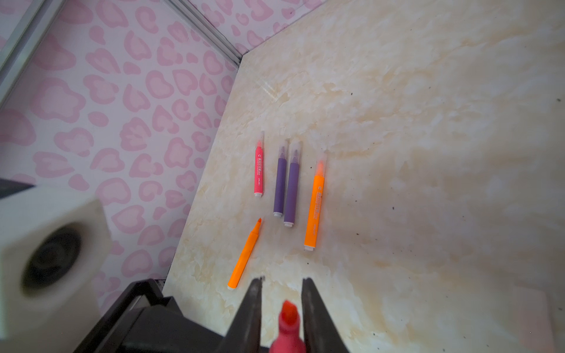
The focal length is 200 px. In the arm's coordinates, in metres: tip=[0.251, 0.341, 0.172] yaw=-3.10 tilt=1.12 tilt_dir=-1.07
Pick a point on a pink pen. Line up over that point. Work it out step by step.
Pink pen: at (259, 158)
Spot straight below the gripper: (385, 286)
Offset right in the image ≈ -0.185 m
Offset up in the image ≈ 0.217 m
Image right, in the arm's axes = (cos(yaw), sin(yaw)) = (cos(-3.10), sin(-3.10)) = (-0.999, -0.042)
Image up, in the arm's axes = (-sin(yaw), cos(yaw)) = (0.042, -0.999)
Move = offset right · image right + offset up · image up = -0.185 · (-0.999, -0.042) + 0.217 · (0.042, -0.999) = (0.194, -0.209) m
Target = tip + move = (0.251, 0.341) + (0.194, -0.209) = (0.445, 0.132) m
Distance to move = √(0.194² + (-0.209)²) = 0.285 m
Lined up to begin with (within 0.02 m)? 0.285 ≥ 0.02, so no
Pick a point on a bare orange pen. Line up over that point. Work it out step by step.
Bare orange pen: at (246, 253)
Spot straight below the gripper: (385, 286)
Offset right in the image ≈ -0.211 m
Offset up in the image ≈ 0.050 m
Image right, in the arm's axes = (cos(yaw), sin(yaw)) = (cos(-3.10), sin(-3.10)) = (-0.999, -0.042)
Image up, in the arm's axes = (-sin(yaw), cos(yaw)) = (0.042, -0.999)
Move = offset right · image right + offset up · image up = -0.211 · (-0.999, -0.042) + 0.050 · (0.042, -0.999) = (0.213, -0.041) m
Target = tip + move = (0.251, 0.341) + (0.213, -0.041) = (0.464, 0.300) m
Distance to move = √(0.213² + (-0.041)²) = 0.217 m
Lined up to begin with (within 0.02 m)? 0.217 ≥ 0.02, so no
